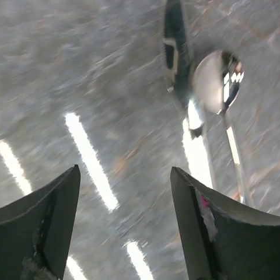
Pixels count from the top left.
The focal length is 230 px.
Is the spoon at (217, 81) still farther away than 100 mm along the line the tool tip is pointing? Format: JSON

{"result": false}

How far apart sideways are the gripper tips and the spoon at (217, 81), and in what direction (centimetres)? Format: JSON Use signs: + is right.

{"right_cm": 7.2}

